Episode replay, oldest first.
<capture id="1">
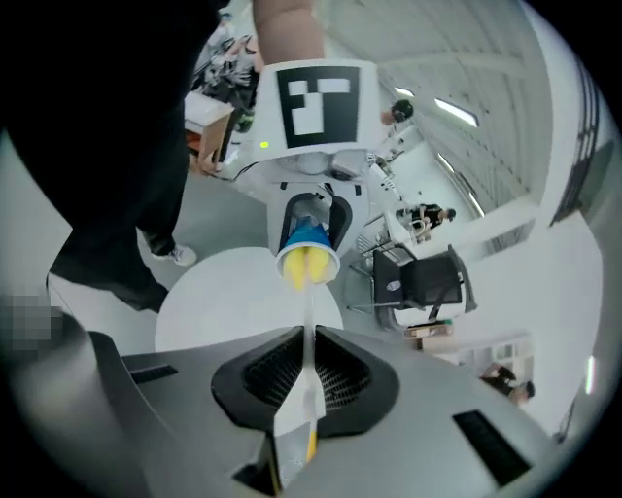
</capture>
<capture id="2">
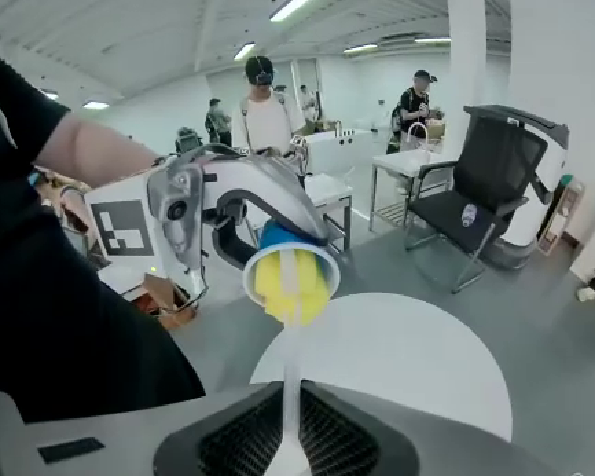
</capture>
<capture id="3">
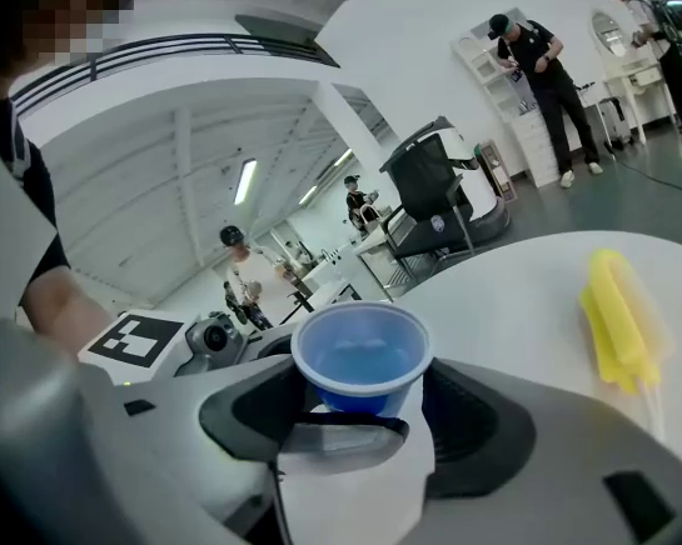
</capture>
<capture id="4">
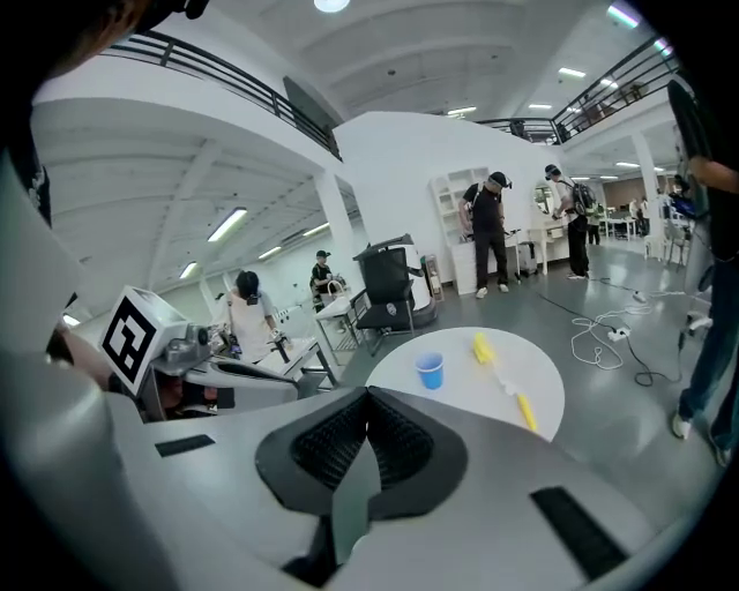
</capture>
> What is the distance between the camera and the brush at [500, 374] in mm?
346
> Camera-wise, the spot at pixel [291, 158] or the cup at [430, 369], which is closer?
cup at [430, 369]
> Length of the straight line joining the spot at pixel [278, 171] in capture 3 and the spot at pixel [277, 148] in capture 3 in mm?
664
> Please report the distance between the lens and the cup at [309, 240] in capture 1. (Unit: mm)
149
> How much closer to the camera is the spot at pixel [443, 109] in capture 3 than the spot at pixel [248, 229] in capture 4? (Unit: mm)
1614
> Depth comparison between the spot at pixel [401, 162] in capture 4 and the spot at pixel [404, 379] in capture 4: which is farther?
spot at pixel [401, 162] in capture 4
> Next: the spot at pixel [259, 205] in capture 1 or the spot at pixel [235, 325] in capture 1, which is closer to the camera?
spot at pixel [235, 325] in capture 1
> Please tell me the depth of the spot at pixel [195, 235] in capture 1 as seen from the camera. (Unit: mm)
882
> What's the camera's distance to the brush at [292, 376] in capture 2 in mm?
101
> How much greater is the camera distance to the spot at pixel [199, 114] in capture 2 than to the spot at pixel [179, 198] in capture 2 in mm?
4420
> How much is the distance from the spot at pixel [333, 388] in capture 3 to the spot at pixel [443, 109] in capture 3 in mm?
2907
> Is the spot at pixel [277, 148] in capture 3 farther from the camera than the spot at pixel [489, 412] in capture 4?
yes
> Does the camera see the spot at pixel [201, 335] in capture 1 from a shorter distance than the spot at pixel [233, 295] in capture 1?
yes
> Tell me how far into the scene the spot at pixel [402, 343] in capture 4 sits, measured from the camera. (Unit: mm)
1833
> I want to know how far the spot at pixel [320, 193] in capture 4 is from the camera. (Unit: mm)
2233
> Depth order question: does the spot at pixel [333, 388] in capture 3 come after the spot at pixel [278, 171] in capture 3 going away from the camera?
no
